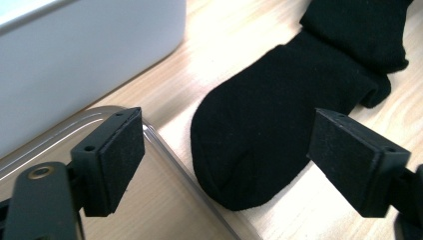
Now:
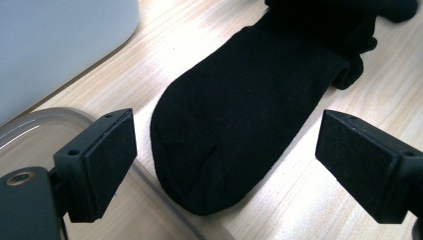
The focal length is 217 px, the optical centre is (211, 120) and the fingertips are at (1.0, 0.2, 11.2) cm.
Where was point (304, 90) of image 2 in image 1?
[332, 106]
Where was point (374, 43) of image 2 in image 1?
[405, 64]
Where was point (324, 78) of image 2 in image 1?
[353, 97]
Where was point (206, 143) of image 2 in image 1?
[239, 147]
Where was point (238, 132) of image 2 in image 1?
[268, 140]
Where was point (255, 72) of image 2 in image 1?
[287, 87]
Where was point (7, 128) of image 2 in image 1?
[64, 124]
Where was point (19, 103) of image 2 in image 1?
[76, 101]
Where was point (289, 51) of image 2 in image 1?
[320, 69]
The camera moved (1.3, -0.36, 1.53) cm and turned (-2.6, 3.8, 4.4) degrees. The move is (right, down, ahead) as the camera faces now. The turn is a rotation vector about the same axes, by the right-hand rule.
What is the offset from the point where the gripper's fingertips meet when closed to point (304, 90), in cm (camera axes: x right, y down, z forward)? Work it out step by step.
In image 1: (332, 106)
Lens distortion: small
With the camera's turn undone = (332, 106) rotated by (2.6, -3.8, -4.4) degrees = (313, 88)
Parallax in x = 313 − 304 = 9 px, too small to triangulate
Depth ≈ 14.8 cm
Right of the camera = (x − centre x) × depth / focal length = (304 − 211) × 14.8 / 217 = 6.3 cm
Down from the camera = (y − centre y) × depth / focal length = (90 − 120) × 14.8 / 217 = -2.0 cm
Offset = (right, down, depth) − fingertips = (6.3, -2.0, 14.8) − (1.0, 0.2, 11.2) = (5.3, -2.2, 3.6) cm
Between the fingers? no
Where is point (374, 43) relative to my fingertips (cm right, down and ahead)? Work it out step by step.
In image 1: (405, 64)
Lens distortion: small
With the camera's turn undone = (405, 64) rotated by (2.6, -3.8, -4.4) degrees = (378, 43)
Parallax in x = 378 − 374 = 4 px, too small to triangulate
Depth ≈ 15.8 cm
Right of the camera = (x − centre x) × depth / focal length = (374 − 211) × 15.8 / 217 = 11.9 cm
Down from the camera = (y − centre y) × depth / focal length = (43 − 120) × 15.8 / 217 = -5.6 cm
Offset = (right, down, depth) − fingertips = (11.9, -5.6, 15.8) − (1.0, 0.2, 11.2) = (10.9, -5.8, 4.6) cm
Between the fingers? no
